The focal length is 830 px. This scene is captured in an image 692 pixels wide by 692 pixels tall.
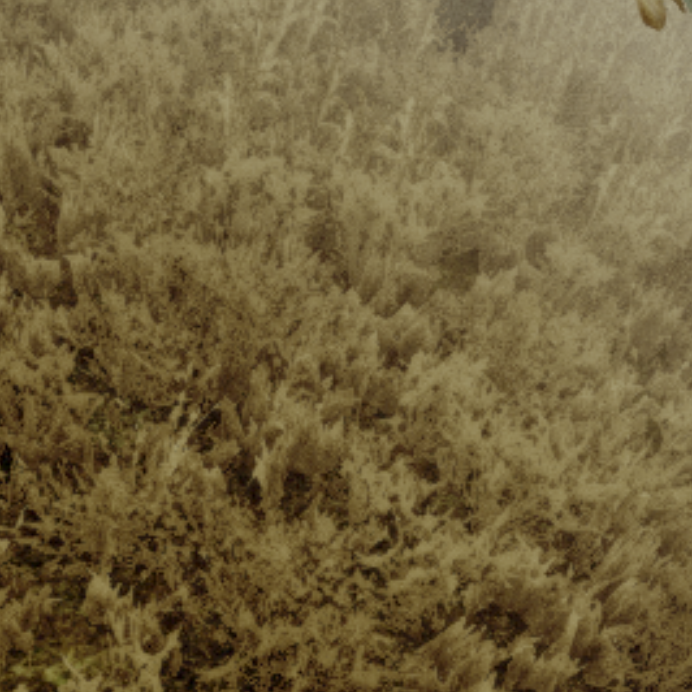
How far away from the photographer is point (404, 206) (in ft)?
15.6

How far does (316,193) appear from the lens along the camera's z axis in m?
4.93

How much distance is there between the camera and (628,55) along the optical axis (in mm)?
8266

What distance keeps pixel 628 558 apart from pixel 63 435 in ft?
7.84

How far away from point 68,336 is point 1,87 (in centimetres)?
186

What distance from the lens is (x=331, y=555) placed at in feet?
9.90

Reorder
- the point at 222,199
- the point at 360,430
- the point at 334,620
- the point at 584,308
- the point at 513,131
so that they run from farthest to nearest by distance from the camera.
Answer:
the point at 513,131 > the point at 584,308 > the point at 222,199 > the point at 360,430 > the point at 334,620

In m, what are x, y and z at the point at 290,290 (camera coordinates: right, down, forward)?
(-0.25, -0.25, 4.27)

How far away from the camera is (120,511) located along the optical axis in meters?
3.03

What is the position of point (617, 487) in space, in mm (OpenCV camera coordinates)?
(1145, 599, 3323)

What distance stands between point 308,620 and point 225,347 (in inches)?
59.0

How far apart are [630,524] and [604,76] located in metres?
4.55

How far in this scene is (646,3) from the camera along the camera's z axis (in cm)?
174

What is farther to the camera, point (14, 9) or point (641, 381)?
point (14, 9)

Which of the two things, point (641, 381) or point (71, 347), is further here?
point (641, 381)

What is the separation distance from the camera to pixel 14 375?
3212 millimetres

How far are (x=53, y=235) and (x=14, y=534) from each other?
1.83 meters

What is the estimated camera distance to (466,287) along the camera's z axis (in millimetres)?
5198

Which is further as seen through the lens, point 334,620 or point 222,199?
point 222,199

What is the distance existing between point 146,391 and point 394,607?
1427 millimetres

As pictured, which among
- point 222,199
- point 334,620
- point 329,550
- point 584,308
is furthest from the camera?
point 584,308

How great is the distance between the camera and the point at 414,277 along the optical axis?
4.65 metres

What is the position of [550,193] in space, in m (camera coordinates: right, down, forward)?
(1.33, -0.95, 5.35)
